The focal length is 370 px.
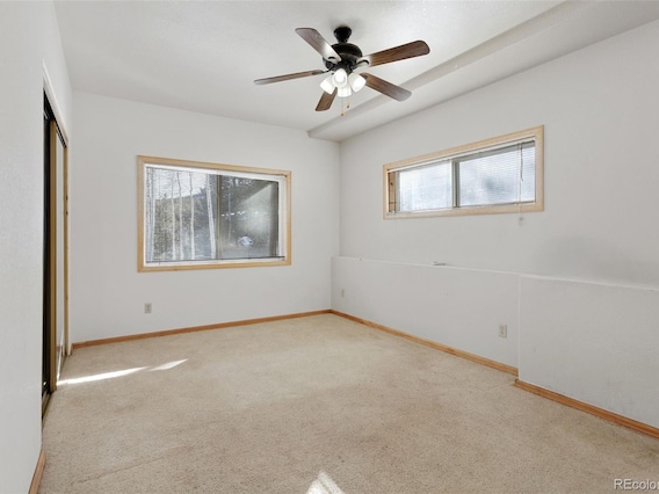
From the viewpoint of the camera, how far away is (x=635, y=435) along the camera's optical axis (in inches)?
89.3

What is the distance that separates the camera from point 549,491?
68.5 inches

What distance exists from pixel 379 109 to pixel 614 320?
3002 millimetres

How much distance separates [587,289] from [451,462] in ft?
5.21

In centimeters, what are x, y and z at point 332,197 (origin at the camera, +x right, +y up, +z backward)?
(4, 77, -566)

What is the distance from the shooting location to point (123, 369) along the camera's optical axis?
3.19 m

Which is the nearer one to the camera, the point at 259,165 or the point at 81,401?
the point at 81,401

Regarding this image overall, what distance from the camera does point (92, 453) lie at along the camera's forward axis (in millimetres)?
1950

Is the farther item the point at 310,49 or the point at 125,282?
the point at 125,282

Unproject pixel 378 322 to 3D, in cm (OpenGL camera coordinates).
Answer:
(63, -98, -473)

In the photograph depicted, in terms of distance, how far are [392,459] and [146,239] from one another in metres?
3.64

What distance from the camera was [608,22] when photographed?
2.54 m

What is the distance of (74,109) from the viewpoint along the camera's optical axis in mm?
3748

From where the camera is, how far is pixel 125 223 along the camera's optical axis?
4.05m

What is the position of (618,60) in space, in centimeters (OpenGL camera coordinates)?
(208, 134, -270)

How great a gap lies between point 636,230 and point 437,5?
81.2 inches

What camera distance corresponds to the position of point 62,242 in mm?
3193

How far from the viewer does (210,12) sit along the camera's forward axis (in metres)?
2.47

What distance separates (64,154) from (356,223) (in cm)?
356

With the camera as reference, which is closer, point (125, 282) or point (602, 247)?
point (602, 247)

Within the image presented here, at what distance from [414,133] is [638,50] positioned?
211cm

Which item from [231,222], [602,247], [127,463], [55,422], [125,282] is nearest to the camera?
[127,463]

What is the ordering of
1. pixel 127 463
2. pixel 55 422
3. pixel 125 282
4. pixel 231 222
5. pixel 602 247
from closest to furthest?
pixel 127 463, pixel 55 422, pixel 602 247, pixel 125 282, pixel 231 222
